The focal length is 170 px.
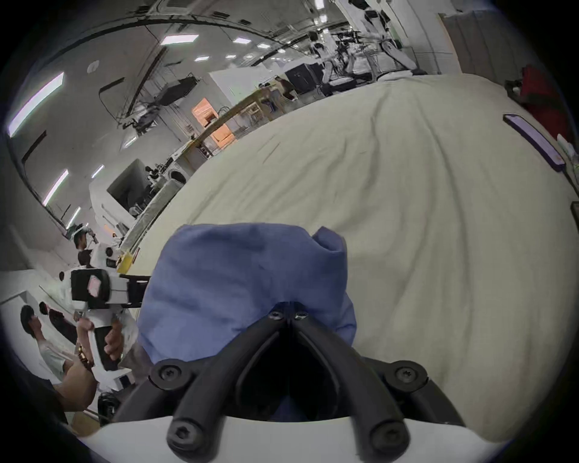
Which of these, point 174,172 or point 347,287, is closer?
point 347,287

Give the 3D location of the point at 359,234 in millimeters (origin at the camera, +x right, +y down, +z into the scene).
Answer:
(59, 3, 136)

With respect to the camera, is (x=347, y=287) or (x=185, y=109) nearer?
(x=347, y=287)

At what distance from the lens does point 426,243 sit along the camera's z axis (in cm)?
9.9

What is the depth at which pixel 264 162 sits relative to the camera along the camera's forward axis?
1.245 ft

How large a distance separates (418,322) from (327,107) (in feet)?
2.15

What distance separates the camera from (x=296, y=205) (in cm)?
20.5

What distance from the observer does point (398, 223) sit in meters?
0.12

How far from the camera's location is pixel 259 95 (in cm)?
140.9

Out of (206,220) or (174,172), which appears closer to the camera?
(206,220)

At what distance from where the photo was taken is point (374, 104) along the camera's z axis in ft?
1.07

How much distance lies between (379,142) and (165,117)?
8.98 m

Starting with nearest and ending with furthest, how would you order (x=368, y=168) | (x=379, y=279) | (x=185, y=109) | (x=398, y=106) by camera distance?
(x=379, y=279)
(x=368, y=168)
(x=398, y=106)
(x=185, y=109)

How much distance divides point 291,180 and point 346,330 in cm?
21.4

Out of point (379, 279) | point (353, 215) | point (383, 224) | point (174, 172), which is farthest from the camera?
point (174, 172)

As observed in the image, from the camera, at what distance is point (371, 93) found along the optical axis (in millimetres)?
421

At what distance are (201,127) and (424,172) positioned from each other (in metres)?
8.69

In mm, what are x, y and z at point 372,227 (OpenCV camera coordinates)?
(70, -4, 134)

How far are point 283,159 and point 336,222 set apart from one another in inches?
8.82

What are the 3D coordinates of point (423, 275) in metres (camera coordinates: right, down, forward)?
(0.088, 0.029, 0.088)

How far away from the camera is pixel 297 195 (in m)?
0.22

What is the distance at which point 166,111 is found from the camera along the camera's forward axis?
5003 mm

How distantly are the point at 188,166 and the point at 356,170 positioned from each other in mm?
2914
